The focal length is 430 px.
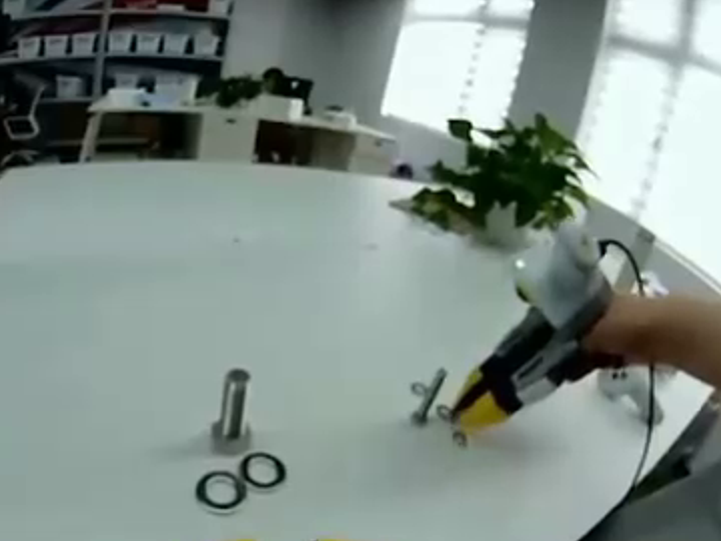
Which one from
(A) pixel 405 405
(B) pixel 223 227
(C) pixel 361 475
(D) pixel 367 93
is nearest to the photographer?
(C) pixel 361 475

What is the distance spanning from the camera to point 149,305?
0.428m

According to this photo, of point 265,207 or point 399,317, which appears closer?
point 399,317

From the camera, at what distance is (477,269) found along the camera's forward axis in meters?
0.841

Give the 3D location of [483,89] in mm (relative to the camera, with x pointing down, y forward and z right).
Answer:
(-1541, 3254, 1074)

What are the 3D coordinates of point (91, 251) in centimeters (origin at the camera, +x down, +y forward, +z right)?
(-4.2, 51.3, -37.3)

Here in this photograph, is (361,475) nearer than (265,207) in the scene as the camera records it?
Yes

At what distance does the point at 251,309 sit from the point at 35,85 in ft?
18.095

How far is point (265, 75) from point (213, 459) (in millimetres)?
4754

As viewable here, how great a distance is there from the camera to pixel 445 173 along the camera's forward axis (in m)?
1.049

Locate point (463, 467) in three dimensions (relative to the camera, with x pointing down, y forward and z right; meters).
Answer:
(0.167, 0.338, 0.097)

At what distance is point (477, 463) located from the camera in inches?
13.69

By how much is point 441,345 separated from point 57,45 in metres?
5.658

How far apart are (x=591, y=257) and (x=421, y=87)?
4.089m

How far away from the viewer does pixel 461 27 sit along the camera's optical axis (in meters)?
3.397

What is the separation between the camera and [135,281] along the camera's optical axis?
0.469 meters

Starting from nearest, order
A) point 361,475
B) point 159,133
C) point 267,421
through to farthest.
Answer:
point 361,475 → point 267,421 → point 159,133

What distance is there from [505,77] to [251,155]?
82.94 inches

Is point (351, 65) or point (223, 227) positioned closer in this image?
point (223, 227)

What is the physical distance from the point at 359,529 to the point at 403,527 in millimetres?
35

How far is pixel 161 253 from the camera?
552 millimetres

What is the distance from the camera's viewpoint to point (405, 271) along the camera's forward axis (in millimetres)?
711

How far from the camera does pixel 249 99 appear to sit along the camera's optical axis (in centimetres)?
323.8
